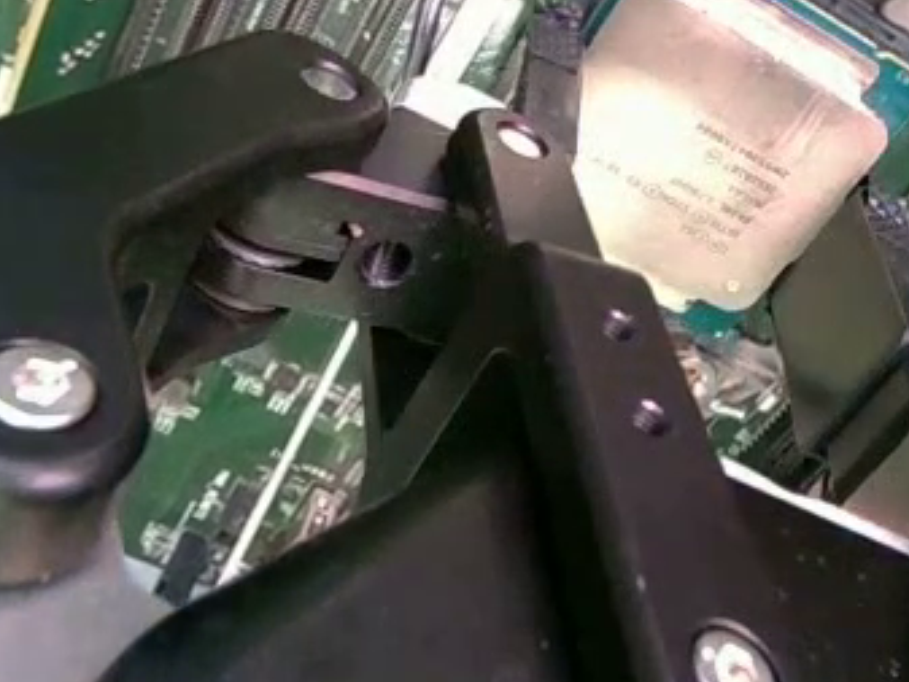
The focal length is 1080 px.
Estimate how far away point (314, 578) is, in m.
0.06
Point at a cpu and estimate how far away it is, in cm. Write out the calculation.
Position in the image: (716, 160)
Edges: (583, 53), (834, 211)
Apparent size = √((834 − 583)² + (211 − 53)²) = 297 px
Physical size ≈ 4.2 cm
Distance = focal length × physical size ÷ apparent size = 1080 × 4.2 ÷ 297 = 15.3 cm
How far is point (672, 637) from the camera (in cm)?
6.2
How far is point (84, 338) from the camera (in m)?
0.07
